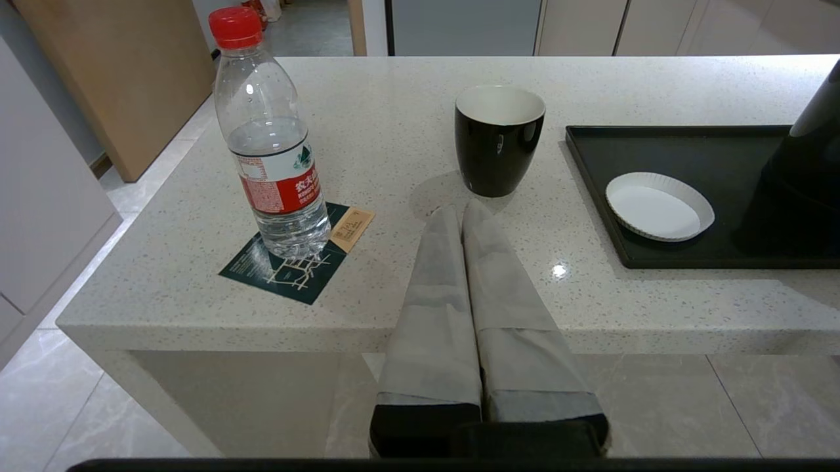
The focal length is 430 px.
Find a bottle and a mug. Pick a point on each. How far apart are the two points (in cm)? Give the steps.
Bottle: at (272, 143), depth ≈ 32.1 cm
Mug: at (499, 140), depth ≈ 41.6 cm
Offset in the image plane ≈ 18.9 cm
Depth offset = 41.6 - 32.1 = 9.5 cm
Straight-line distance = √(offset in the image plane² + depth offset²) = √(18.9² + 9.5²) = 21.2 cm
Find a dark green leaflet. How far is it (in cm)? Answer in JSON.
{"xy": [289, 272], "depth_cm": 39.7}
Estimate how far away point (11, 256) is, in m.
1.36
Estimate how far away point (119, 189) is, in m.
2.03
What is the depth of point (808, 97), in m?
0.65
